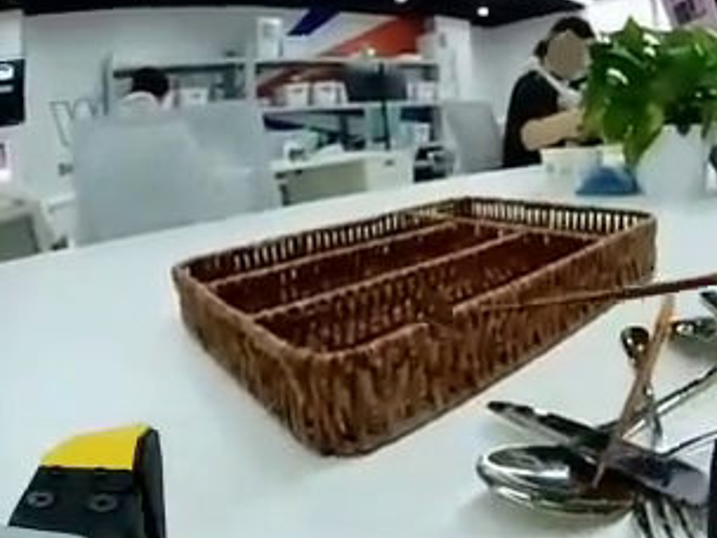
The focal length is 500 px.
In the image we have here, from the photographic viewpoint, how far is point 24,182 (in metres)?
3.85

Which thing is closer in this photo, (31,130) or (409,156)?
(409,156)

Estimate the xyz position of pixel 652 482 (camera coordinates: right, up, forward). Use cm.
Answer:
(10.0, -8.2, 14.7)

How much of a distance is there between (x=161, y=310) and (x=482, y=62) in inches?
215.59

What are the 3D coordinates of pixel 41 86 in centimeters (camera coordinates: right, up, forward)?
(-309.5, 154.4, 381.5)

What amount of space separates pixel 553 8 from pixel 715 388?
17.778 feet

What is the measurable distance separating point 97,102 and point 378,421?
491.2cm

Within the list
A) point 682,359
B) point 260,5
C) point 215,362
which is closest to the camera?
point 682,359

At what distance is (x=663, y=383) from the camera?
0.22 meters

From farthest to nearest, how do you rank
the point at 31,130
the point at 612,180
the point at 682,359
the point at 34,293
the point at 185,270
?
the point at 31,130, the point at 612,180, the point at 34,293, the point at 185,270, the point at 682,359

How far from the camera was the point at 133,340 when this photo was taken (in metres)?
0.37

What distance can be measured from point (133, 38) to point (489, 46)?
3836mm

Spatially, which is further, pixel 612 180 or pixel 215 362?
pixel 612 180

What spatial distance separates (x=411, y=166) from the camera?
3389mm

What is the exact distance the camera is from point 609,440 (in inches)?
7.03

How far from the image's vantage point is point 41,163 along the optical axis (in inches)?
154.53

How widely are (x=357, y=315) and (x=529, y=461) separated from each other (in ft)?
0.52

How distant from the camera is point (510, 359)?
26.4 centimetres

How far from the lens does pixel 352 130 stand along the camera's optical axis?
429.3 cm

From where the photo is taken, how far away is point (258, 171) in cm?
105.8

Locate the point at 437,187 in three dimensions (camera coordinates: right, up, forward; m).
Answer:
(0.170, 0.175, 1.062)

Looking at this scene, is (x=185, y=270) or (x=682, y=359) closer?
(x=682, y=359)

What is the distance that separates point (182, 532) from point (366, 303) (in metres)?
0.18
